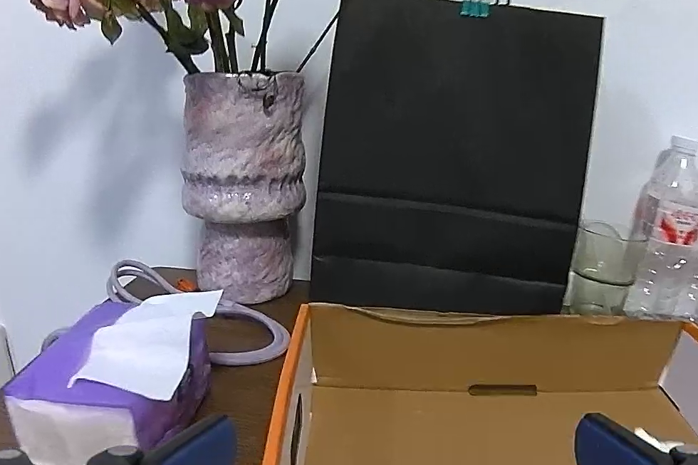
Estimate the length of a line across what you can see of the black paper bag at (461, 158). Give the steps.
True span ≈ 24.7 cm
Edges: (322, 143), (585, 172)
Span in the image = √((585 - 322)² + (172 - 143)²) = 265 px
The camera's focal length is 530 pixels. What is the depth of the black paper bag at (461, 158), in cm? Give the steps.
Depth = focal length × true span / span in the image = 530 × 24.7 / 265 = 49.4 cm
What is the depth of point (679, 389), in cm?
41.8
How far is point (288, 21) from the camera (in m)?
0.537
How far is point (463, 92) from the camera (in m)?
0.468
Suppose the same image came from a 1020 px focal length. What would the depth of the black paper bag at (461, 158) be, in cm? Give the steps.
Depth = focal length × true span / span in the image = 1020 × 24.7 / 265 = 95.1 cm
